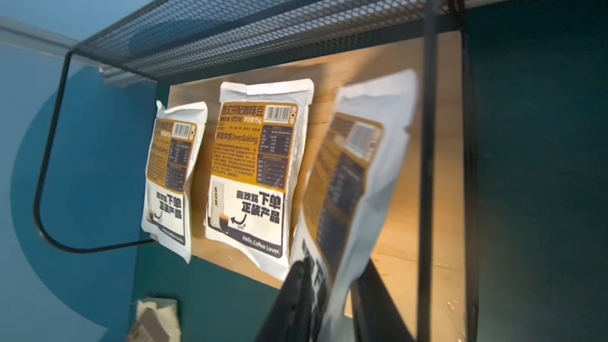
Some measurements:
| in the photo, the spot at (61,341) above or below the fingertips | below |
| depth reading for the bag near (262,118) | 184 mm |
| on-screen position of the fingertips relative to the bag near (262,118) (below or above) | below |
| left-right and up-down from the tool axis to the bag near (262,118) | 47 mm to the left, 17 mm up |
